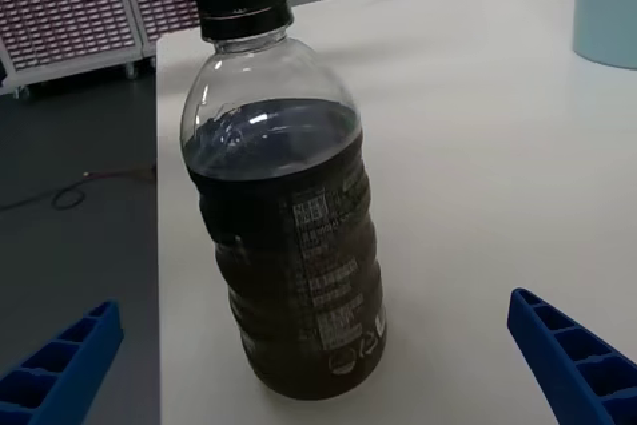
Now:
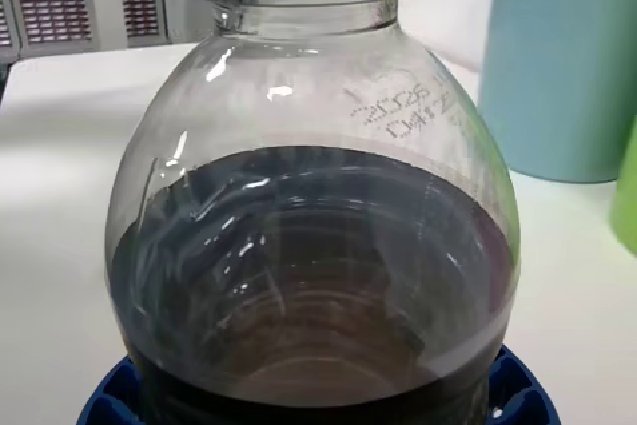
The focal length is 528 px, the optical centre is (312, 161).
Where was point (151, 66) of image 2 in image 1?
hidden
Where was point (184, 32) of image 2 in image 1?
hidden
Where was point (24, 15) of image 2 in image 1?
[142, 15]
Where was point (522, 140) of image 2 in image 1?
[620, 38]
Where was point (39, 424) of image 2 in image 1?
hidden
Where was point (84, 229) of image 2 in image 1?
hidden
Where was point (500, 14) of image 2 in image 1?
out of view
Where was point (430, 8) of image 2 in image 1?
out of view
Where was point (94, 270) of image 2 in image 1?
hidden
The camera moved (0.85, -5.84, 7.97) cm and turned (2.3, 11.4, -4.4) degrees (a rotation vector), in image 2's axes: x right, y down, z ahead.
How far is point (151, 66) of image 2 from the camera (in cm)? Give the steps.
Match in image 1: hidden, so can't triangulate
Depth: about 74.0 cm
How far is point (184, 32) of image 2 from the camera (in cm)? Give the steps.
Match in image 1: hidden, so can't triangulate
Depth: about 269.3 cm
